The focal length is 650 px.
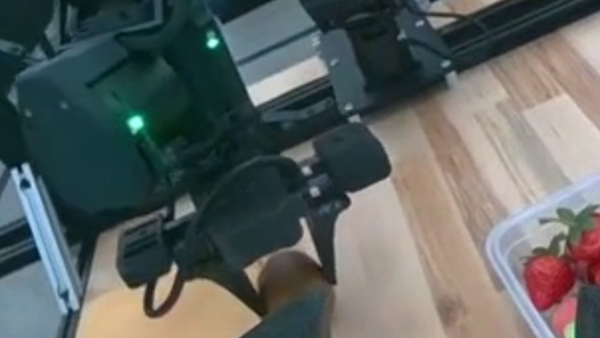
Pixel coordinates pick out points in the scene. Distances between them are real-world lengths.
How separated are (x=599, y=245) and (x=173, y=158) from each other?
9.89 inches

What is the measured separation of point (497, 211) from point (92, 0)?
12.38 inches

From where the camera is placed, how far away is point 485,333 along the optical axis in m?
0.411

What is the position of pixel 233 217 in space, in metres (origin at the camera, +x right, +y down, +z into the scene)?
(-0.036, 0.028, 0.371)

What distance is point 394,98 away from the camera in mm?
650

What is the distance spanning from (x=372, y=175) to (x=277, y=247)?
0.084 m

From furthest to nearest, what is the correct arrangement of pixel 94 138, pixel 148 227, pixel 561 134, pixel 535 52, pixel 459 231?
pixel 535 52
pixel 561 134
pixel 459 231
pixel 148 227
pixel 94 138

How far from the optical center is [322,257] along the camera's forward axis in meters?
0.459

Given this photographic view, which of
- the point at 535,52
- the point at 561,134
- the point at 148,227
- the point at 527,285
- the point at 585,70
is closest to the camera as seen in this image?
the point at 527,285

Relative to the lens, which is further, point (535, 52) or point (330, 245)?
point (535, 52)

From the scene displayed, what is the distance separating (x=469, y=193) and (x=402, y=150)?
10.3 centimetres

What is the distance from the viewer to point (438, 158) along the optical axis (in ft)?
1.874

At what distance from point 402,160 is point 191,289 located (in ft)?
0.712

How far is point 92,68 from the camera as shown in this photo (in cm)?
32.5

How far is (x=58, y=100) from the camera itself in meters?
0.318

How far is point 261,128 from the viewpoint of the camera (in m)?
0.408

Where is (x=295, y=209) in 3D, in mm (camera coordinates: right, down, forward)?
(-2, 23, 367)

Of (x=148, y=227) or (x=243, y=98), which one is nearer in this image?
(x=243, y=98)

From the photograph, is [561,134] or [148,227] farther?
[561,134]

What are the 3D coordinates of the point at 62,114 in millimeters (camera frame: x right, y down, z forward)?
(-109, -25, 321)

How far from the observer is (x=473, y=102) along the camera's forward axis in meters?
0.610

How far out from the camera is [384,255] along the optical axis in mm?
510

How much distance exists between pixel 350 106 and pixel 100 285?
0.991ft
